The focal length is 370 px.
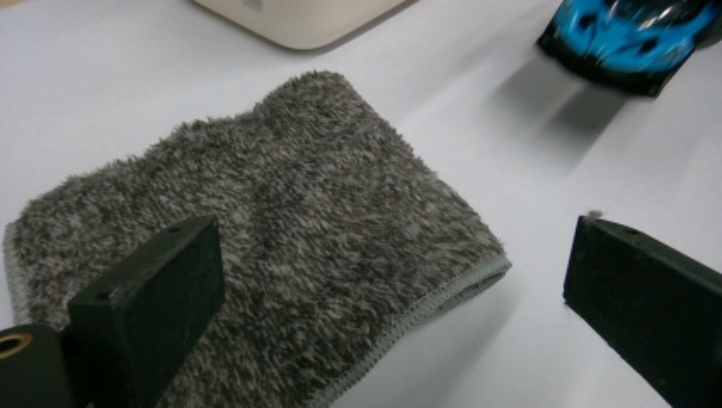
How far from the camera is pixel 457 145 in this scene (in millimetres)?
219

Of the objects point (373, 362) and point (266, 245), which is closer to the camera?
point (373, 362)

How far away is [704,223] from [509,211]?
0.337 feet

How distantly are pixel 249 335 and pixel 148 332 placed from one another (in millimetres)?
45

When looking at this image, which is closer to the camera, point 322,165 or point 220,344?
point 220,344

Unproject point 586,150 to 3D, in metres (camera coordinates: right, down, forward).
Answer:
(0.138, -0.032, 0.222)

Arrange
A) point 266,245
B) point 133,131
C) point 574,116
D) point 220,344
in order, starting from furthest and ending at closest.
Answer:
point 574,116 > point 133,131 > point 266,245 > point 220,344

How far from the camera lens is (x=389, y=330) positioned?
0.340 feet

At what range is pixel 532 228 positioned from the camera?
184 mm

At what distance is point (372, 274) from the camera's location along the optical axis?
114mm

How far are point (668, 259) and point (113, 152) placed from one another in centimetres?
24.0

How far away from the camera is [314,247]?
120 mm

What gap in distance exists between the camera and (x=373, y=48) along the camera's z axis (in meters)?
0.283

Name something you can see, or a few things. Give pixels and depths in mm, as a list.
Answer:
- folded grey fuzzy cloth (257, 230): 128 mm
- car (632, 38): 180 mm

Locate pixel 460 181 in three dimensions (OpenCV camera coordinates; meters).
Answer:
(0.055, -0.012, 0.202)

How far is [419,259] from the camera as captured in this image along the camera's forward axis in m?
0.117

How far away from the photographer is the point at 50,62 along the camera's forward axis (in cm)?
25.4
